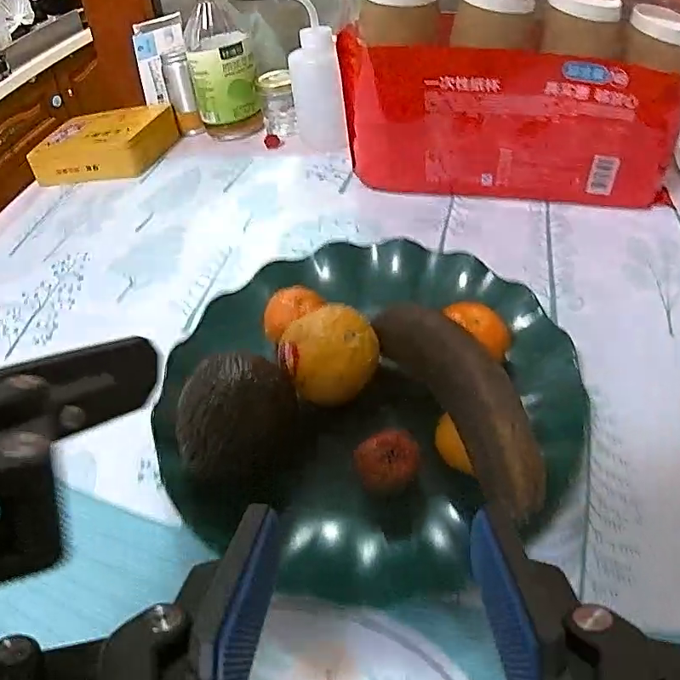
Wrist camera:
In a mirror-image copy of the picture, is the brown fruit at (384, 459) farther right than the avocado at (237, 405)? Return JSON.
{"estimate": "no"}
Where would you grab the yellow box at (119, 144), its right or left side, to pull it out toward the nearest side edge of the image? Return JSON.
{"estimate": "left"}
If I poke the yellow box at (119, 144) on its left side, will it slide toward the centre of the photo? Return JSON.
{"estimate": "yes"}
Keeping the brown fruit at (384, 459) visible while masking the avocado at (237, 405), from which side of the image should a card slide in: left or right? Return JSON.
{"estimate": "left"}
